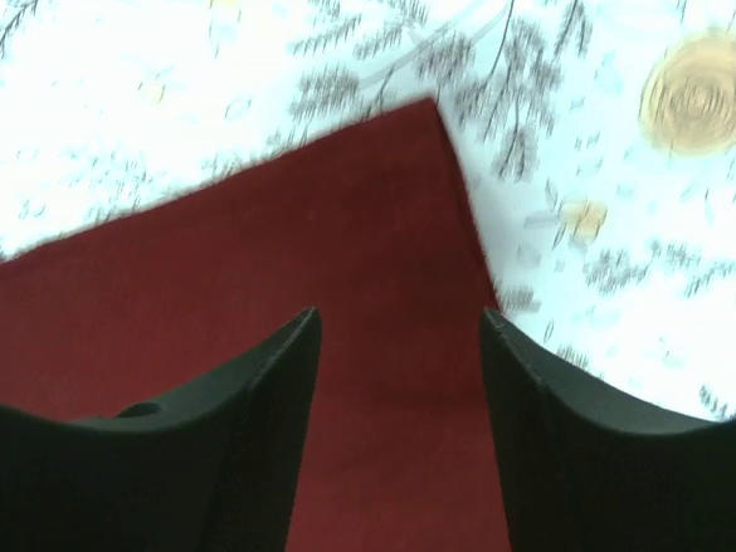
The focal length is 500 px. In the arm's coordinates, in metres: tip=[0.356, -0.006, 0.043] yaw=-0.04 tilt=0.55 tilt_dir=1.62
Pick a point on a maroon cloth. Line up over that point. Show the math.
Maroon cloth: pixel (350, 225)
Going straight down, the gripper lands at: (405, 279)
Offset right in the picture ≈ -0.020 m
Offset up in the picture ≈ 0.020 m
Picture right, in the arm's axes = (cos(yaw), sin(yaw)) = (cos(-0.04), sin(-0.04)) = (0.999, -0.040)
Picture up, in the arm's axes = (-sin(yaw), cos(yaw)) = (0.040, 0.999)
Move = offset right × picture right + offset up × picture up = -0.020 × (0.999, -0.040) + 0.020 × (0.040, 0.999) = (-0.019, 0.021) m
Goal = tip + move = (0.356, -0.006) + (-0.019, 0.021) = (0.337, 0.015) m
Distance to move = √((-0.019)² + 0.021²) = 0.028 m
Lined up to begin with (within 0.02 m)? 0.028 ≥ 0.02, so no
